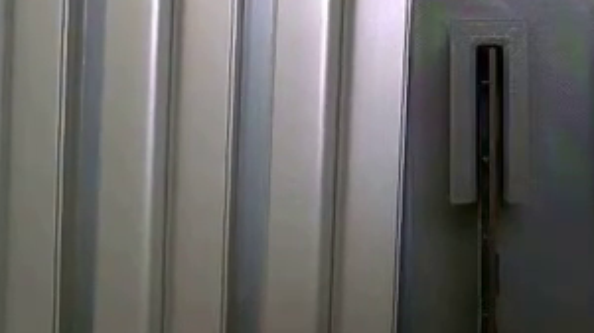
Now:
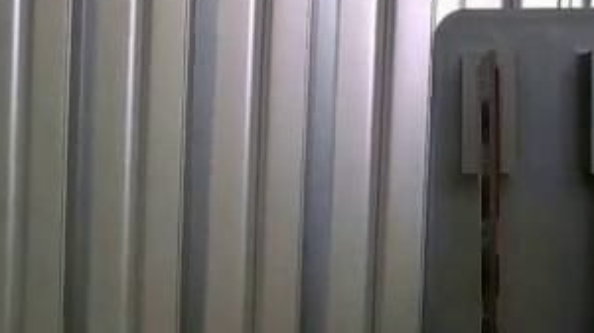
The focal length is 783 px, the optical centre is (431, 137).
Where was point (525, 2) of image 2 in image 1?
out of view
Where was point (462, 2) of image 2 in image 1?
out of view
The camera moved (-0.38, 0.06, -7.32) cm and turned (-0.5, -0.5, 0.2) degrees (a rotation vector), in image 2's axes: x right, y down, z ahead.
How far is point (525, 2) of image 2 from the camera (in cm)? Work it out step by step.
Match in image 1: out of view, so can't triangulate
Depth by eye: about 24.6 cm
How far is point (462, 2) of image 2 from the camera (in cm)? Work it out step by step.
Match in image 1: out of view, so can't triangulate
Depth by eye: about 24.7 cm
